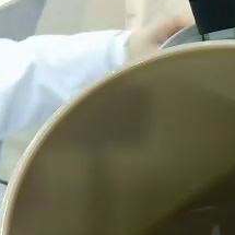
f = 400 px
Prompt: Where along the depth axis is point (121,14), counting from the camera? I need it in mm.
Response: About 778 mm from the camera.

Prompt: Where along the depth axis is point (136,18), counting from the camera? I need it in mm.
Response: About 746 mm from the camera.

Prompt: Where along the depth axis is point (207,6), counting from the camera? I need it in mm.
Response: About 188 mm from the camera.

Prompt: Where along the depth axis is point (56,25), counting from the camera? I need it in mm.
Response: About 2372 mm from the camera.

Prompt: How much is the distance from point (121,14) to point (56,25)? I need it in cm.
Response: That's roughly 167.8 cm.

